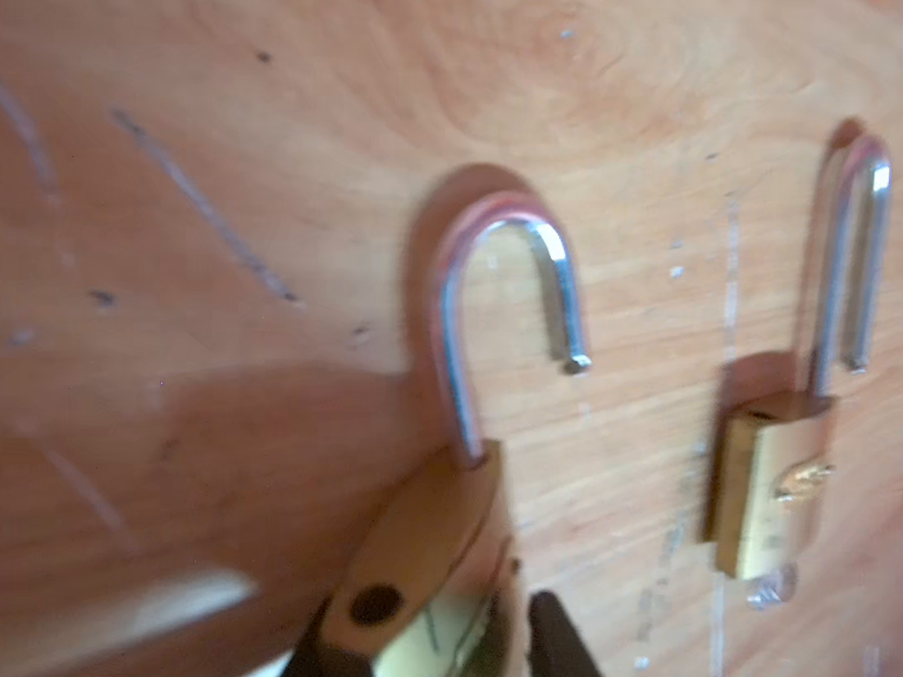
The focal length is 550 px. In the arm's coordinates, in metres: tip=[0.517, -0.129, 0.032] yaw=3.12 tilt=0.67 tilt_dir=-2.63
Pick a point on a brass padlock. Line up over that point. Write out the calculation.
Brass padlock: pixel (425, 621)
Going straight down, the gripper lands at: (430, 626)
Error right in the image ≈ -0.011 m
Error up in the image ≈ 0.016 m
Image right, in the arm's axes = (cos(yaw), sin(yaw)) = (cos(3.12), sin(3.12)) = (-1.000, 0.022)
Image up, in the arm's axes = (-sin(yaw), cos(yaw)) = (-0.022, -1.000)
Move = error right × image right + error up × image up = -0.011 × (-1.000, 0.022) + 0.016 × (-0.022, -1.000) = (0.011, -0.016) m
Goal = tip + move = (0.517, -0.129) + (0.011, -0.016) = (0.528, -0.145) m
Distance to move = √(0.011² + (-0.016)²) = 0.019 m
Lined up before moving (within 0.02 m)? 0.019 < 0.02, so yes
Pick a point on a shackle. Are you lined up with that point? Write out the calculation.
Shackle: pixel (501, 208)
Going straight down, the gripper lands at: (430, 626)
Error right in the image ≈ 0.023 m
Error up in the image ≈ 0.067 m
Image right, in the arm's axes = (cos(yaw), sin(yaw)) = (cos(3.12), sin(3.12)) = (-1.000, 0.022)
Image up, in the arm's axes = (-sin(yaw), cos(yaw)) = (-0.022, -1.000)
Move = error right × image right + error up × image up = 0.023 × (-1.000, 0.022) + 0.067 × (-0.022, -1.000) = (-0.024, -0.066) m
Goal = tip + move = (0.517, -0.129) + (-0.024, -0.066) = (0.493, -0.195) m
Distance to move = √((-0.024)² + (-0.066)²) = 0.070 m
Lined up (within 0.02 m)? 0.070 ≥ 0.02, so no
